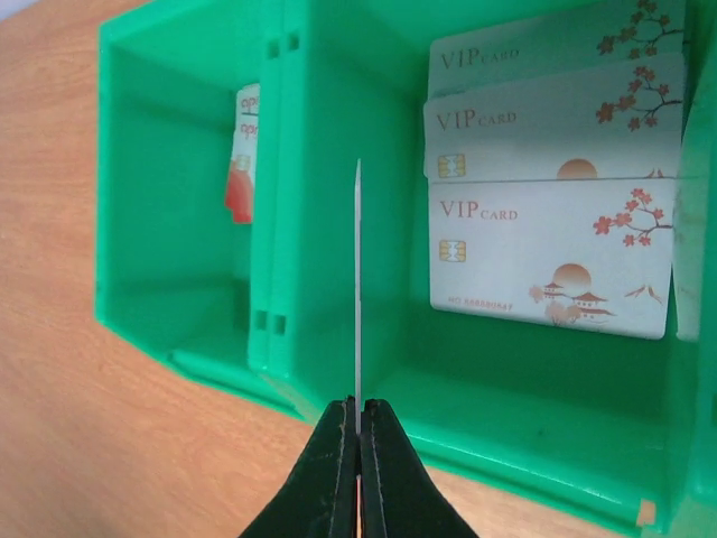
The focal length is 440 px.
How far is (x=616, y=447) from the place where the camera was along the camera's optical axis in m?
0.14

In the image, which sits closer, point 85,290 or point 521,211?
point 521,211

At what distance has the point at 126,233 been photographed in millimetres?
214

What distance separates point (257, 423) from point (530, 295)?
180 mm

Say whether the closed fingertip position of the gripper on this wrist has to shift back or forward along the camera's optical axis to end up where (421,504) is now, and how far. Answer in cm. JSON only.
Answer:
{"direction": "back", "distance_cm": 4.0}

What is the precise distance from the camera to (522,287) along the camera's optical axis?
0.545 feet

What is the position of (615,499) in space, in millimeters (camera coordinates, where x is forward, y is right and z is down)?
(120, 72, 64)

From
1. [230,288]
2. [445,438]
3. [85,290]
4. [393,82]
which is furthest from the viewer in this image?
[85,290]

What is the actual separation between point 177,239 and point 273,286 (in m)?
0.12

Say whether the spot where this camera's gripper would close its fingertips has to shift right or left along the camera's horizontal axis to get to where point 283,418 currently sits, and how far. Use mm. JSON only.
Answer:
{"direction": "left", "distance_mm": 41}

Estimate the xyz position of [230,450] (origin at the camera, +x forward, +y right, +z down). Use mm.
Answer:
(279, -80, 117)

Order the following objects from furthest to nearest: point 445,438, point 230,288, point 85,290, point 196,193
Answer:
1. point 85,290
2. point 230,288
3. point 196,193
4. point 445,438

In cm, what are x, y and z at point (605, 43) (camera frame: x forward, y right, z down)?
(14.5, 8.3, -7.4)

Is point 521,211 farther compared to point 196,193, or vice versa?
point 196,193

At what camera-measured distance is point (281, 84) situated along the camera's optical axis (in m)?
0.14

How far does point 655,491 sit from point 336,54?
0.517ft

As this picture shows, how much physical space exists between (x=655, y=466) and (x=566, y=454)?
0.02 meters

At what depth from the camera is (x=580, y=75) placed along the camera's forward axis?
14.9cm

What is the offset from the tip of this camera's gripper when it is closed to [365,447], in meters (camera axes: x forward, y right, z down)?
(-0.022, 0.001, -0.004)

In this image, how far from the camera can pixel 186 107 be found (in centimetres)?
23.2

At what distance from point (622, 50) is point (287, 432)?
234mm

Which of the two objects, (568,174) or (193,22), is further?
(193,22)

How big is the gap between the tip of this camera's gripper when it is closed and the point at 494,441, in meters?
0.07

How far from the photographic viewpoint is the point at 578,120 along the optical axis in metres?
0.15

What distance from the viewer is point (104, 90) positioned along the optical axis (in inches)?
8.06

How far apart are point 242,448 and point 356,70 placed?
22.9 cm

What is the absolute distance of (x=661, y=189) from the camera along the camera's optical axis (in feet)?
0.46
